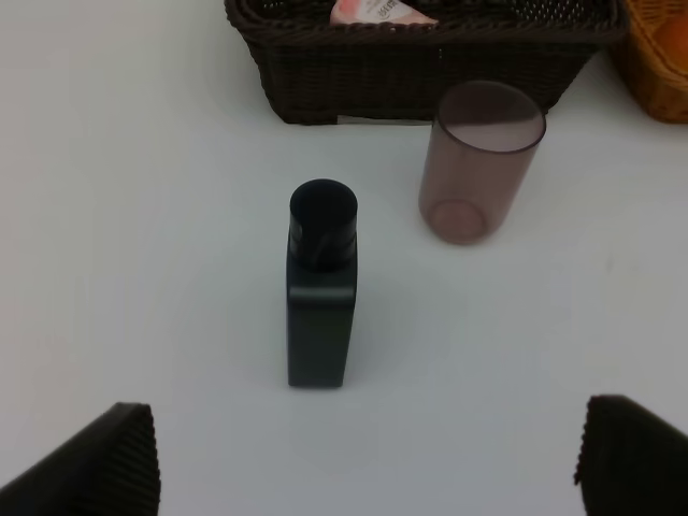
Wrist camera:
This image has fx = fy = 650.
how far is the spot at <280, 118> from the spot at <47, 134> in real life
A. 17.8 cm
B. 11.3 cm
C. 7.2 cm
A.
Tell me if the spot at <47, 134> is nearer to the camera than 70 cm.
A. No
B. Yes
B.
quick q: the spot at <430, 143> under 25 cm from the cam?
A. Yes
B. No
B.
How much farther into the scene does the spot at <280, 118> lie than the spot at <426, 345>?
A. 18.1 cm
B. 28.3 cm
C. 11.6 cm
C.
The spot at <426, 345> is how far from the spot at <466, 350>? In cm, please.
2.6 cm
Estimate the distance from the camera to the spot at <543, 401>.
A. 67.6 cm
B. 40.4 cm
B.
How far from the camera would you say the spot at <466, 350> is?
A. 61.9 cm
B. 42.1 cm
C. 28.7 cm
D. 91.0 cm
B.
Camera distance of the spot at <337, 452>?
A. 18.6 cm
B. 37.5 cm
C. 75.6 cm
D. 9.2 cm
B.
